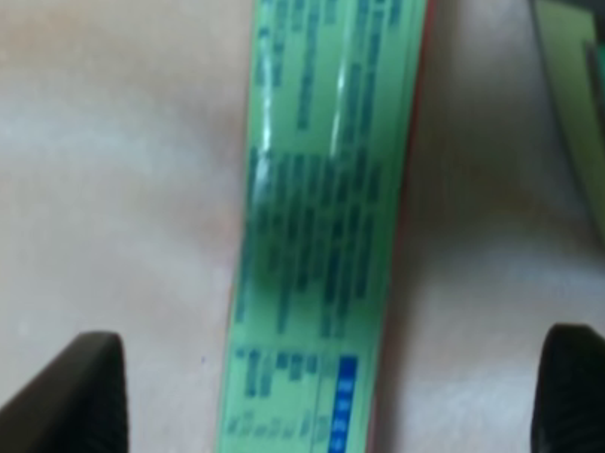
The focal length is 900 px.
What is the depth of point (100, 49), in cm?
16.5
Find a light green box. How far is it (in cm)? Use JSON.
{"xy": [337, 109], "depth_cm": 15.1}
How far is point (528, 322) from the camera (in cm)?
18.0
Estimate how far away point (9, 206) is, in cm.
17.3
